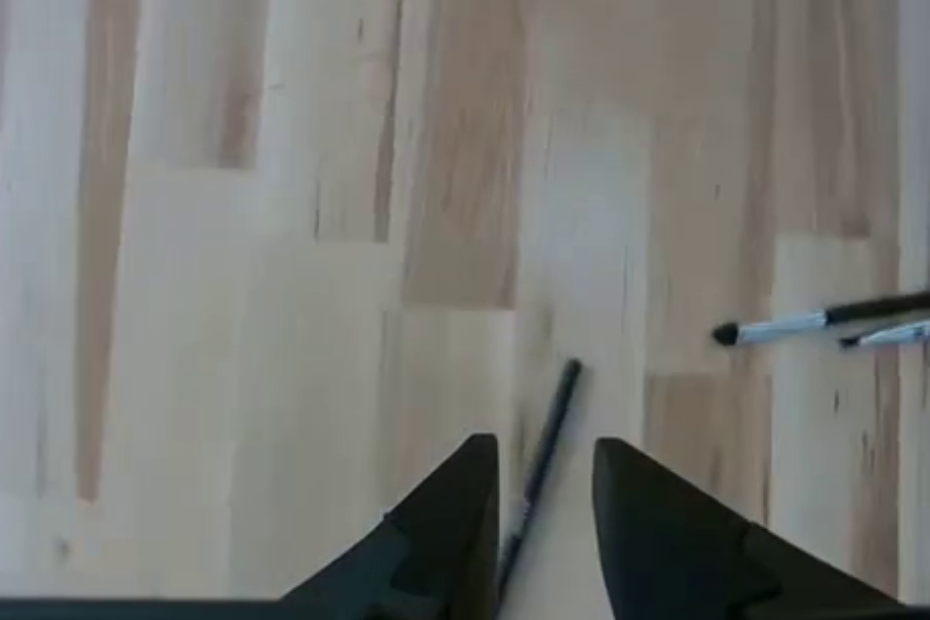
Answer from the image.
(1) Question for the scene: gripper goes 20 cm ahead in its facing direction — is the slim black-handled makeup brush located at 732,334 still beyond it? Reply YES or NO.
Solution: NO
(2) Compute the lateral displacement of the slim black-handled makeup brush located at 732,334 from the center of the fingertips. Roughly is fine. Reply in plain English.
Solution: About 7 cm right, I think.
